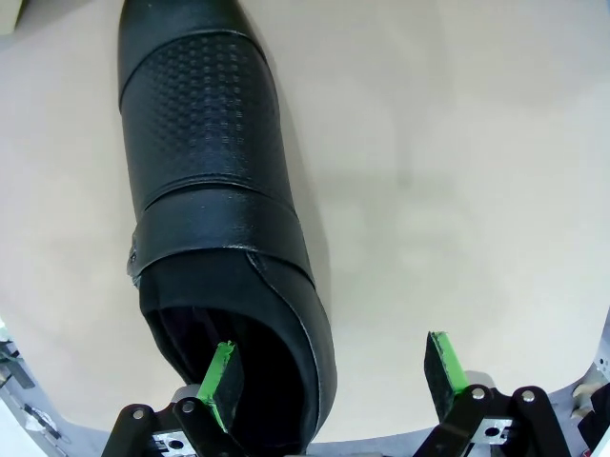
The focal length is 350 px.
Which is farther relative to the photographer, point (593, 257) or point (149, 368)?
point (149, 368)

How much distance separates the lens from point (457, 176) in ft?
0.605

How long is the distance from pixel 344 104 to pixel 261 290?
4.57 inches

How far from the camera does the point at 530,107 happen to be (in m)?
0.166

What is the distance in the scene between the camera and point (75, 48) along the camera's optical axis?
169mm

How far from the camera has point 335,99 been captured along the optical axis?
6.91 inches

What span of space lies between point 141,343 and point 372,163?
21.7 cm

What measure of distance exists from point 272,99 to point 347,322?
0.480 ft

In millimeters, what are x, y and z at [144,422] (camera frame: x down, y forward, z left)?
(54, 82, 46)

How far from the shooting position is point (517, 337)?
220mm

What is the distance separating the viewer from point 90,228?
0.213 meters

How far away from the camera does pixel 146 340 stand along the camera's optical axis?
24.3 cm

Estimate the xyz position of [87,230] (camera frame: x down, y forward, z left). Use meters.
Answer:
(-0.004, 0.214, 0.156)

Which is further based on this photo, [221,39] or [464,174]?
[464,174]

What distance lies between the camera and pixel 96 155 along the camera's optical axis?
0.195 meters

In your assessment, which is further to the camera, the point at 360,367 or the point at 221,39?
the point at 360,367

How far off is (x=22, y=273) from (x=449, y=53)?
0.369 m
